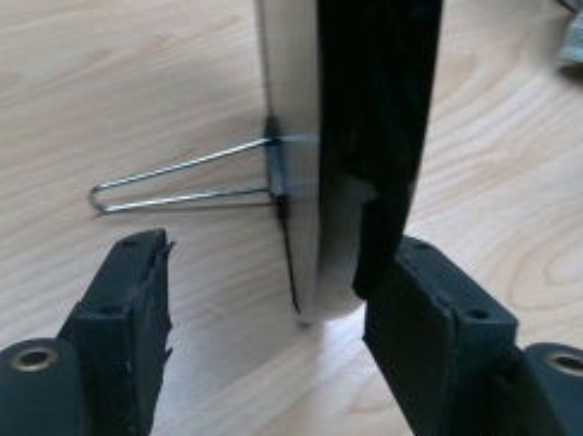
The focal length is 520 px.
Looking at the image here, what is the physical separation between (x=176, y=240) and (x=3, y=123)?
0.344 ft

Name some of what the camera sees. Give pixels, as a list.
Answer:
- wire stand (178, 180)

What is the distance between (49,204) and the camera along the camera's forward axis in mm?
194

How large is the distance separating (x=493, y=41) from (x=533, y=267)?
0.18 metres

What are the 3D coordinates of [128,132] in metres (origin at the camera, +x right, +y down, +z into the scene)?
(-0.074, -0.039, 0.231)

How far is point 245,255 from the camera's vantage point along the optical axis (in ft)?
0.64

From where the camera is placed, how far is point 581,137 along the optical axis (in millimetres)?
280

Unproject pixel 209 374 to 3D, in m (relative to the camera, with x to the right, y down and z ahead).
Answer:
(-0.026, 0.049, 0.159)

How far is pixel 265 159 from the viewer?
23.1 cm

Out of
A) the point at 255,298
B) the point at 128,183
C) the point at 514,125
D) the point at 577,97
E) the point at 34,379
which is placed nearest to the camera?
the point at 34,379

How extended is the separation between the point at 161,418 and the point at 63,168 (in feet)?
0.38

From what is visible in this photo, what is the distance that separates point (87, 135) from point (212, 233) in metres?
0.08

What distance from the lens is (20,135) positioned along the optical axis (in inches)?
8.62

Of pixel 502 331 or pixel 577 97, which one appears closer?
pixel 502 331

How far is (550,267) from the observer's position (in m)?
0.21

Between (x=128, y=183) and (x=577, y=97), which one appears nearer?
(x=128, y=183)

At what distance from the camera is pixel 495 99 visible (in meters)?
0.29

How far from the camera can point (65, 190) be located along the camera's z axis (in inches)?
7.90
